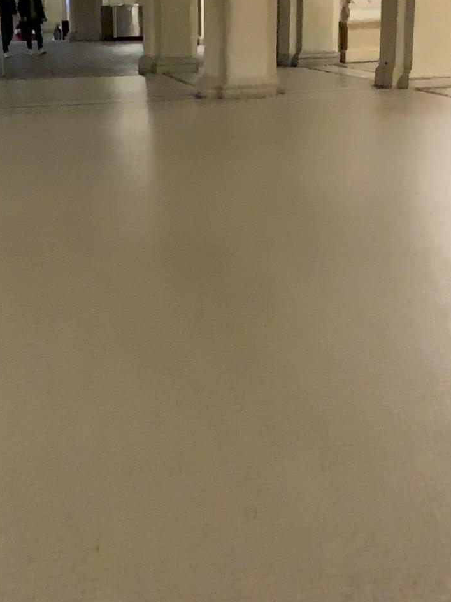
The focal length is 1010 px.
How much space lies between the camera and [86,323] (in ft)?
15.3

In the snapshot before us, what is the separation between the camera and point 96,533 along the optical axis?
2874 mm

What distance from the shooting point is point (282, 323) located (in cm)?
465

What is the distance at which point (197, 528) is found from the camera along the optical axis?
2911 mm

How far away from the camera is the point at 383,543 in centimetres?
286

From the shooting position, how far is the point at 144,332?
455 cm

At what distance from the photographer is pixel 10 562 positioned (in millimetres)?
2727

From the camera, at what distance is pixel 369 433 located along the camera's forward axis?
3532 millimetres
